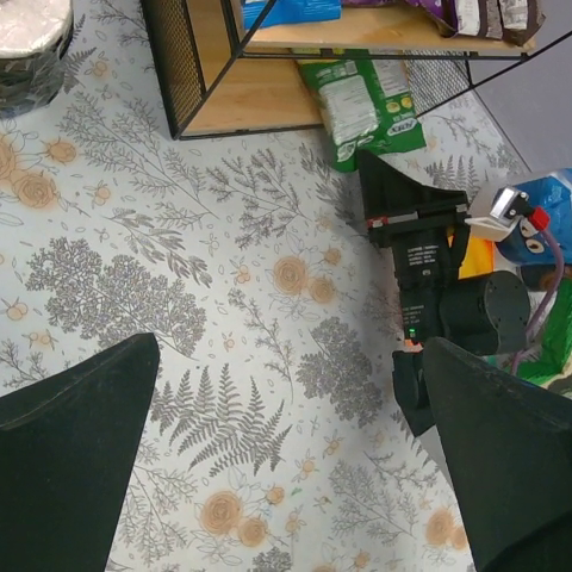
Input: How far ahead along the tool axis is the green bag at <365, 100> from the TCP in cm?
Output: 37.3
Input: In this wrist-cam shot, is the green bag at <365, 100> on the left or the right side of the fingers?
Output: right
